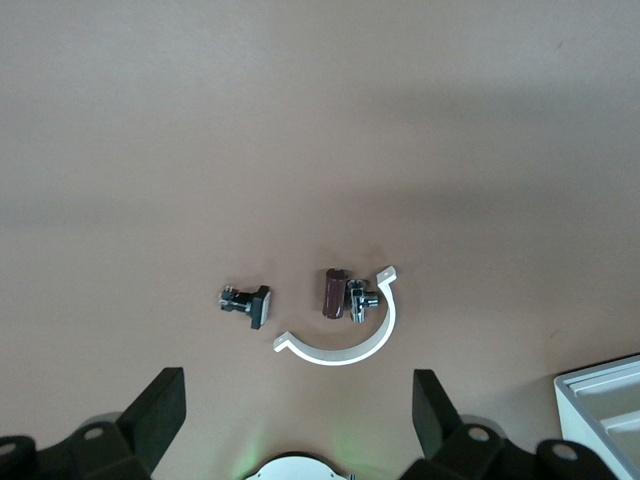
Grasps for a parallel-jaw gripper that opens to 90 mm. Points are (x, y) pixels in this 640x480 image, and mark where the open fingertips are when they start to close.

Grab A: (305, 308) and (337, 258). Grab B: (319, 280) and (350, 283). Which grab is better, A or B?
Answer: B

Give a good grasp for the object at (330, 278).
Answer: [[318, 314], [352, 266]]

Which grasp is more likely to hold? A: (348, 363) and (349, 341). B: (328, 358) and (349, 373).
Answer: A

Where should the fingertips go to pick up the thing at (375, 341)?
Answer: [[374, 314], [396, 330]]

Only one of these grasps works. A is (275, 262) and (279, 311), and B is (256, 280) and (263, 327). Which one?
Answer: B

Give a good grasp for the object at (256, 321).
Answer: [[246, 276], [259, 332]]

